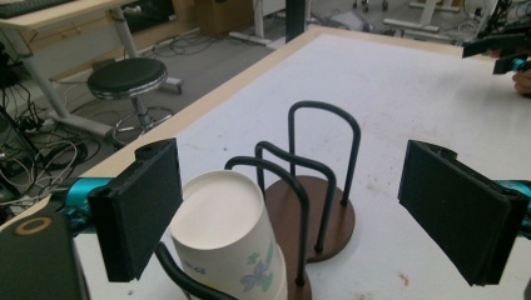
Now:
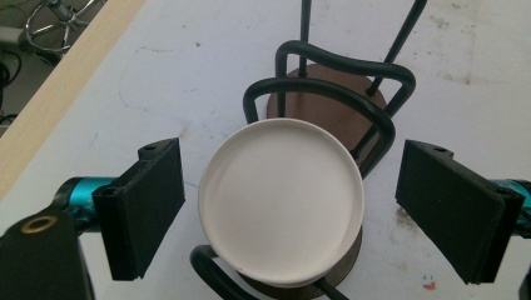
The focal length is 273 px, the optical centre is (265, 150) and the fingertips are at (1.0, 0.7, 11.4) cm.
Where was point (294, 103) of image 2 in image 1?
[281, 197]
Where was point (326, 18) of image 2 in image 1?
[323, 147]
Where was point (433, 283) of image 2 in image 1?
out of view
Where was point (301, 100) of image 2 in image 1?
[287, 195]
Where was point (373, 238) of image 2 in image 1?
out of view
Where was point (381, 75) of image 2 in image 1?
[307, 167]
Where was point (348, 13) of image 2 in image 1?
[341, 147]
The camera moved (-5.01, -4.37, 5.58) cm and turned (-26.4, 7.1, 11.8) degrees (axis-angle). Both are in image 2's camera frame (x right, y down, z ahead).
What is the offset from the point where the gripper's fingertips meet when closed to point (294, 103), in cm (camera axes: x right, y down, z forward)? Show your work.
Same point in image 1: (281, 197)
Lens distortion: small
With the camera's turn undone = (281, 197) rotated by (26.4, -7.1, -11.8) degrees = (243, 68)
Shift in x = 243 − 294 = -51 px
Pixels from centre = 243 − 265 = -22 px
Depth = (focal length × move right − pixels from centre × move ahead) ÷ shift = (273 × (-5.01) − (-22) × 5.58) ÷ (-51) = (-1367.73 − (-122.76)) ÷ (-51) = -1244.97 ÷ (-51) = 24.4 cm
Right of the camera = (x − centre x) × depth ÷ focal length = (294 − 265) × 24.4 ÷ 273 = 2.6 cm
Down from the camera = (y − centre y) × depth ÷ focal length = (103 − 150) × 24.4 ÷ 273 = -4.2 cm
Offset = (right, down, depth) − fingertips = (2.6, -4.2, 24.4) − (1.0, 0.7, 11.4) = (1.6, -4.9, 13.0) cm
Is that point where the fingertips would close? no
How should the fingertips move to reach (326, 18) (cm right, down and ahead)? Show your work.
Same point in image 1: (323, 147)
Lens distortion: small
With the camera's turn undone = (323, 147) rotated by (26.4, -7.1, -11.8) degrees = (277, 3)
Shift in x = 277 − 326 = -49 px
Pixels from centre = 277 − 265 = 12 px
Depth = (focal length × move right − pixels from centre × move ahead) ÷ shift = (273 × (-5.01) − 12 × 5.58) ÷ (-49) = (-1367.73 − 66.96) ÷ (-49) = -1434.69 ÷ (-49) = 29.3 cm
Right of the camera ≈ 6.6 cm
Down from the camera ≈ -14.4 cm
Offset = (right, down, depth) − fingertips = (6.6, -14.4, 29.3) − (1.0, 0.7, 11.4) = (5.6, -15.1, 17.9) cm
Is that point where the fingertips would close? no
